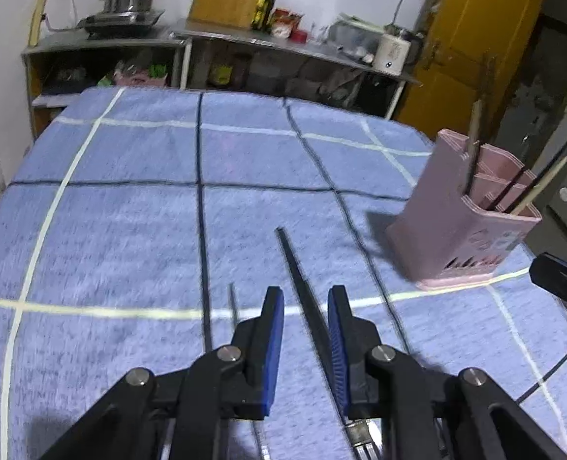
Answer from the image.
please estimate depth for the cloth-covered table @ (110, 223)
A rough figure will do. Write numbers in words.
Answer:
Twenty-five centimetres
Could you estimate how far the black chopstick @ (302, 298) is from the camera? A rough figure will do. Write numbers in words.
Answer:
Twenty-five centimetres
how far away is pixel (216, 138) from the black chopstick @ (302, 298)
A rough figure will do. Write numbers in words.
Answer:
Twenty-six centimetres
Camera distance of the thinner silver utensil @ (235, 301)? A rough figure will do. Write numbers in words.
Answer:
Twenty-four centimetres
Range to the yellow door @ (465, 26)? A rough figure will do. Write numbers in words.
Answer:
One hundred twelve centimetres
